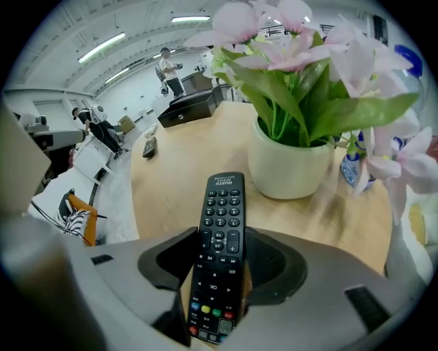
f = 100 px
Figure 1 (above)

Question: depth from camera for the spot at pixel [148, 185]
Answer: 8.5 inches

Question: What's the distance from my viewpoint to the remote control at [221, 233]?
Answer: 3.7 inches

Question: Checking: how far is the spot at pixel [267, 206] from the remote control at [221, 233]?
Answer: 2.9 inches

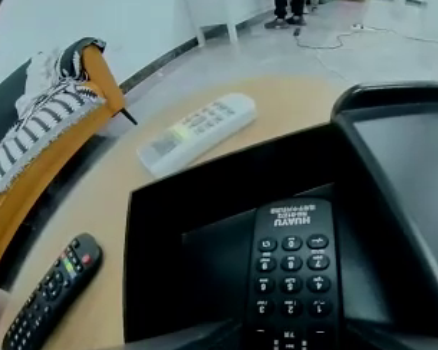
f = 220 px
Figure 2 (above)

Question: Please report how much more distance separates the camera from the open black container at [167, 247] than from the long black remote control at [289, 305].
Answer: 2.4 inches

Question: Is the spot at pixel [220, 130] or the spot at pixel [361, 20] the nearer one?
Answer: the spot at pixel [220, 130]

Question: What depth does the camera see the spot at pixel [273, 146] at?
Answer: 4.7 inches

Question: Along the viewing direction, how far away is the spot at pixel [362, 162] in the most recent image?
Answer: 3.2 inches

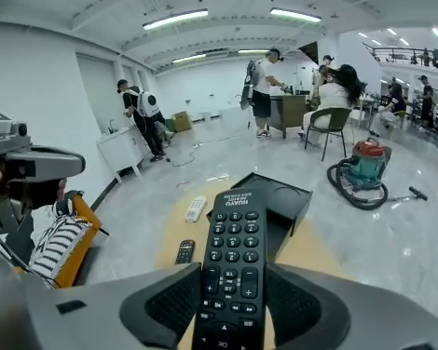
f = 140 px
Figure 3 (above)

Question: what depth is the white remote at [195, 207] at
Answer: 20.8 inches

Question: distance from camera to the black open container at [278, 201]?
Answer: 15.7 inches

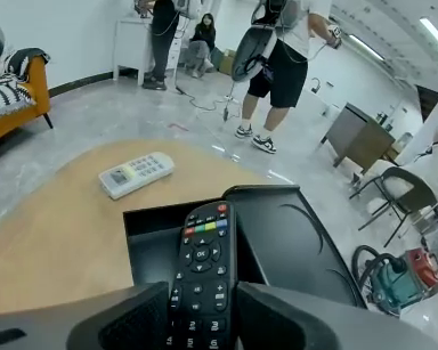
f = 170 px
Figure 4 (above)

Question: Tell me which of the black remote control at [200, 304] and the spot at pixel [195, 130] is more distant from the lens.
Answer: the spot at pixel [195, 130]

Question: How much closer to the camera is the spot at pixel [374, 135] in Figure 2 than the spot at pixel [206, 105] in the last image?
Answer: 76.7 inches

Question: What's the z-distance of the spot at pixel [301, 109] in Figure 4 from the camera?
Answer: 122.6 inches

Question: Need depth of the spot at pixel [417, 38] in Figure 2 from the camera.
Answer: 58.5 inches

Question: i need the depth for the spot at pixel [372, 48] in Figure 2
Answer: 55.2 inches

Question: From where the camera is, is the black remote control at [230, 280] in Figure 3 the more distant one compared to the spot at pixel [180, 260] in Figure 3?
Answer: no

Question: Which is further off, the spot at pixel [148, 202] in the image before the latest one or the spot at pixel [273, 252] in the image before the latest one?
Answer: the spot at pixel [148, 202] in the image before the latest one

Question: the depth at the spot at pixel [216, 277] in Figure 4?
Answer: 3.9 inches

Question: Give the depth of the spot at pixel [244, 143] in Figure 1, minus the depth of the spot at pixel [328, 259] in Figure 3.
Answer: -1.8 inches

